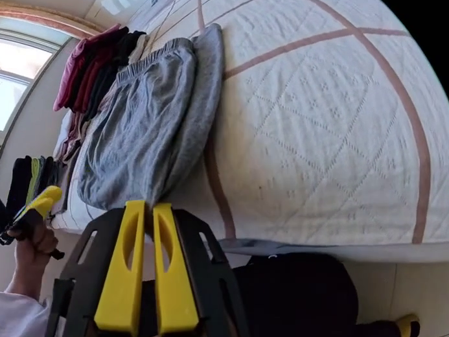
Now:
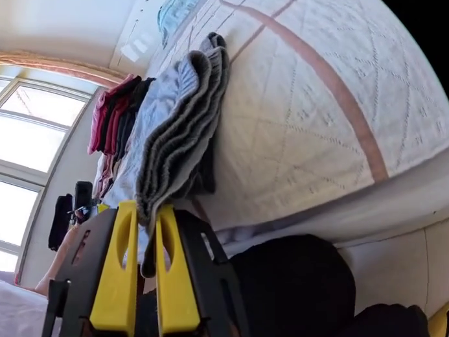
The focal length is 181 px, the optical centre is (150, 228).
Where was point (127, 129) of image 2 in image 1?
[106, 85]
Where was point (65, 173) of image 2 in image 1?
[24, 131]
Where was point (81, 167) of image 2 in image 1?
[42, 124]
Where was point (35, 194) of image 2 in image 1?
out of view
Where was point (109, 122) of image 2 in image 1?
[85, 75]
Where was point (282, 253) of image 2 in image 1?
[305, 271]
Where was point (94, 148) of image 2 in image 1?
[61, 104]
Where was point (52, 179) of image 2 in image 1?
[9, 138]
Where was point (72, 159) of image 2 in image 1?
[32, 116]
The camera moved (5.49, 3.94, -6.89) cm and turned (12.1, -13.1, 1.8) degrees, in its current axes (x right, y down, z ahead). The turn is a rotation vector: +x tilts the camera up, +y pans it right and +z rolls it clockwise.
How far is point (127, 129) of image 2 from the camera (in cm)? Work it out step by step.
Same point in image 1: (106, 85)
Lens distortion: too large to triangulate
Depth ≈ 65.5 cm
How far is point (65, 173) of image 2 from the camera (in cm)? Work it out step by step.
Same point in image 1: (24, 131)
Lens distortion: too large to triangulate
Depth ≈ 165.8 cm
